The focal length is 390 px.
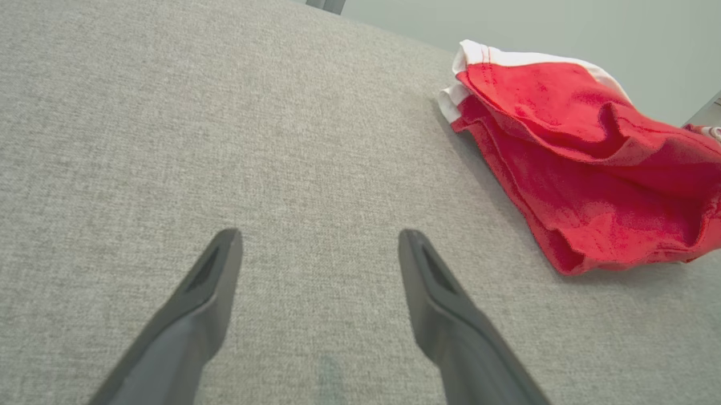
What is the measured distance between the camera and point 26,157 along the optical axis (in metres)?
0.135

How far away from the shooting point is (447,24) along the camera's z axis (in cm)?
76.9

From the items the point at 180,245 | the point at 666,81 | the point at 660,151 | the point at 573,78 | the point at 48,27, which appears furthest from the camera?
the point at 666,81

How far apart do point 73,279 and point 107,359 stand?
0.030m

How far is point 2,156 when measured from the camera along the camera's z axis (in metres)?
0.131

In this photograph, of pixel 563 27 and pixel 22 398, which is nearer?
pixel 22 398

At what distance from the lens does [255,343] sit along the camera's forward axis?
130mm

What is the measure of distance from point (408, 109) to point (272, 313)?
184 mm

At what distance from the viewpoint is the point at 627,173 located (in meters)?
0.244

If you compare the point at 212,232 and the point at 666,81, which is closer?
the point at 212,232

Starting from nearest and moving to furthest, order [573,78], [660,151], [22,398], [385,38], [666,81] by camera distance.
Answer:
[22,398] → [660,151] → [573,78] → [385,38] → [666,81]

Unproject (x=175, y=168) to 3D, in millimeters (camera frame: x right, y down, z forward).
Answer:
(-79, -15, 161)

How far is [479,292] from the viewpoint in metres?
0.187

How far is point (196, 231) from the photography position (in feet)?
0.482

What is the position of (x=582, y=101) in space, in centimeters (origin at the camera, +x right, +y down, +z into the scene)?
(13.6, -6.2, 25.7)

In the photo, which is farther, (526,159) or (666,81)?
(666,81)

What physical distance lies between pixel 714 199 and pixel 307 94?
24.6 cm

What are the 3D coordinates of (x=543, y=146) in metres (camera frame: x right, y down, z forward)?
(0.102, -0.032, 0.233)

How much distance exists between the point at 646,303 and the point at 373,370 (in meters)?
0.185

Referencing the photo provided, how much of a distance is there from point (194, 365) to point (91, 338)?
0.211ft

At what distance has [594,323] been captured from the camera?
0.207 metres

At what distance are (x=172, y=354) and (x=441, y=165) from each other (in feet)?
0.658

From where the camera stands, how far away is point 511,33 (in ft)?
2.641
